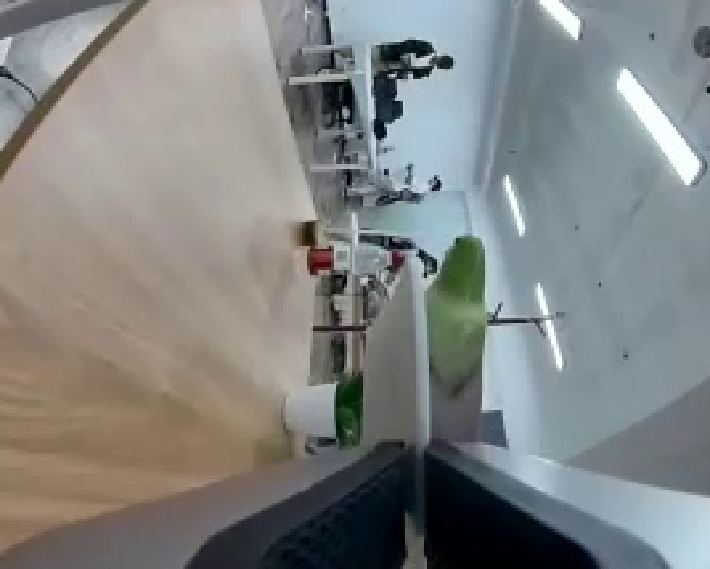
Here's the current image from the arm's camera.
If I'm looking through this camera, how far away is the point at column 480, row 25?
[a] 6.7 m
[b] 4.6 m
[b] 4.6 m
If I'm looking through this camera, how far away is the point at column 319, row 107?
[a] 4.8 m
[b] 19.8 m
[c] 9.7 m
[a] 4.8 m
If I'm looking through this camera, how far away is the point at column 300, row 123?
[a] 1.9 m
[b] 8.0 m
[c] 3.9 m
[c] 3.9 m
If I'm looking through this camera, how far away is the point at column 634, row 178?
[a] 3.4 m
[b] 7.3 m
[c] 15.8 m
[a] 3.4 m
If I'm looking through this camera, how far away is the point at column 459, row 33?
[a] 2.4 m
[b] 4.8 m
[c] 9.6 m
[b] 4.8 m
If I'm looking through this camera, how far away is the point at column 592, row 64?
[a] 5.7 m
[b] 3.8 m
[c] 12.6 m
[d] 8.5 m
[b] 3.8 m
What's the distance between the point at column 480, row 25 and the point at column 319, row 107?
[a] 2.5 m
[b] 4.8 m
[a] 2.5 m
